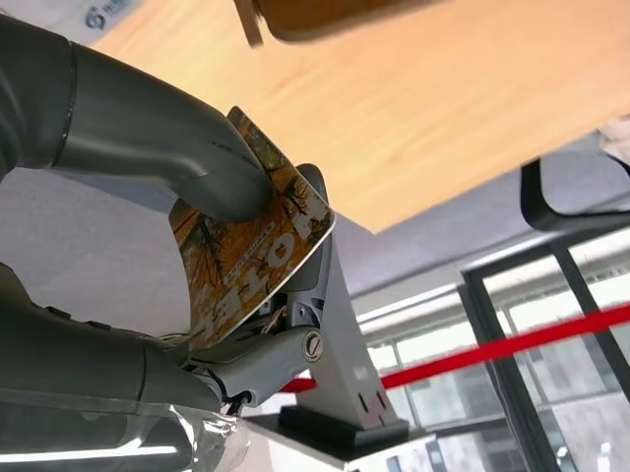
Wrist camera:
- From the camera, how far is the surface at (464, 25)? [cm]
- 29.9 cm
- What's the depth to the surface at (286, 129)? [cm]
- 35.5 cm
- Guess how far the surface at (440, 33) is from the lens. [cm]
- 30.3 cm
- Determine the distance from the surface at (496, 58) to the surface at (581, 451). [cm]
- 250.3 cm
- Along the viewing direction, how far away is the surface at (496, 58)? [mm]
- 336 mm
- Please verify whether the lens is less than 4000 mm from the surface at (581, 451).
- yes
